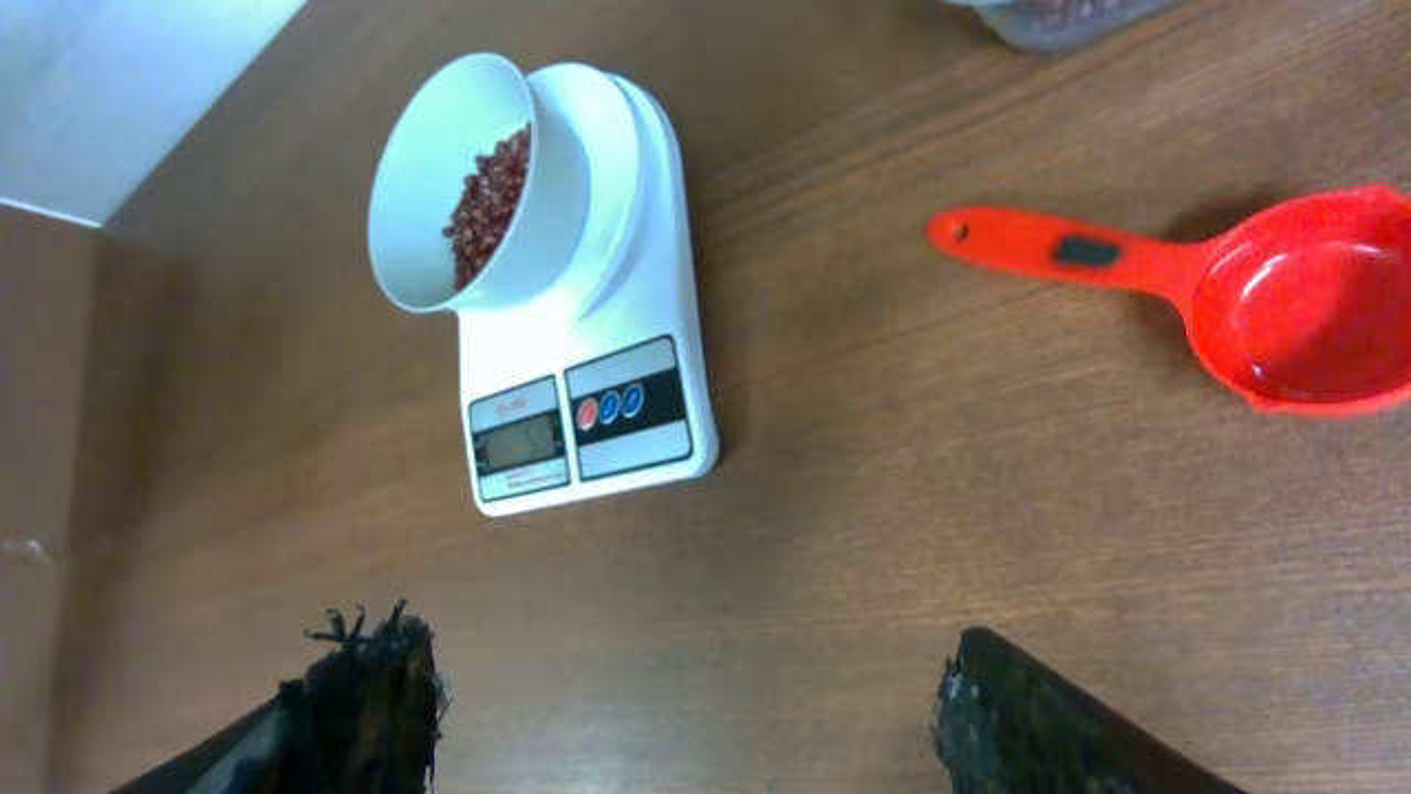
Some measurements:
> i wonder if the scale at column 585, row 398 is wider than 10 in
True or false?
False.
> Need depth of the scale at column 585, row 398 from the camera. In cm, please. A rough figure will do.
I'd estimate 34 cm.
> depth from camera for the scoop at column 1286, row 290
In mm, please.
It's 205 mm away.
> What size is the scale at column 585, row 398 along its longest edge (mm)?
I'd guess 203 mm.
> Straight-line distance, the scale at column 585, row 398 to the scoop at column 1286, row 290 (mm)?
Roughly 266 mm in a straight line.
